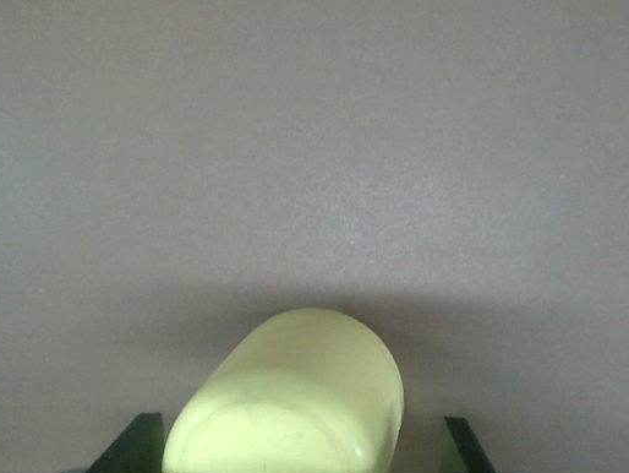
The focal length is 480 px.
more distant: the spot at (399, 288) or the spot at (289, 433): The spot at (399, 288).
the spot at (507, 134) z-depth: 19 centimeters.
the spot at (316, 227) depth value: 20 centimeters.
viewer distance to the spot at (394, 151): 20 centimeters.
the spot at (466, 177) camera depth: 19 centimeters.
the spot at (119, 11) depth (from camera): 22 centimeters.
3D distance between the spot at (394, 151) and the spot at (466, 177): 3 centimeters.
